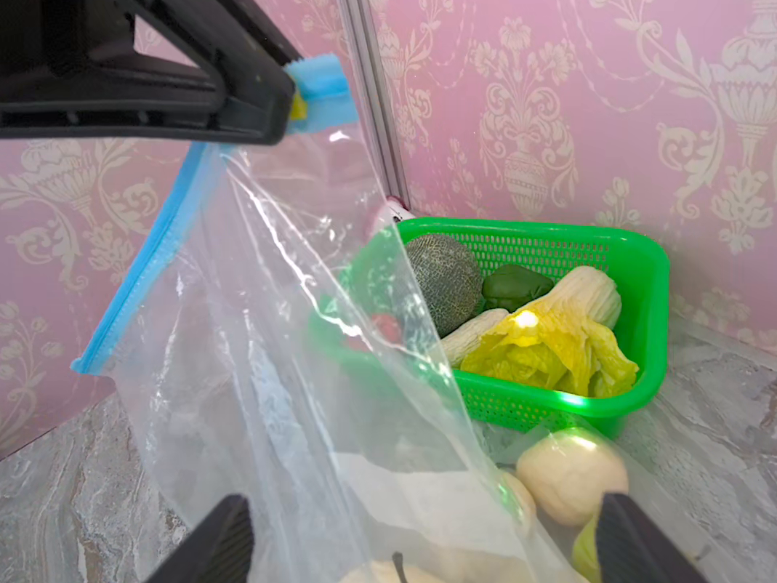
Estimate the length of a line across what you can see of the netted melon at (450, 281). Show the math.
Physical size ≈ 10.7 cm
Opposite edges: (432, 233), (465, 321)
Size in pixels = √((465 − 432)² + (321 − 233)²) = 94 px
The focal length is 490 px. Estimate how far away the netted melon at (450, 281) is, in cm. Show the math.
Distance = focal length × physical size ÷ size in pixels = 490 × 10.7 ÷ 94 = 55.8 cm
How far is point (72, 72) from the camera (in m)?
0.123
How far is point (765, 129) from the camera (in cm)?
45.0
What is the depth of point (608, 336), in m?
0.464
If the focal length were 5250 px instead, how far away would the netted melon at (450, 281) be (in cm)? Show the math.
Distance = focal length × physical size ÷ size in pixels = 5250 × 10.7 ÷ 94 = 597.6 cm
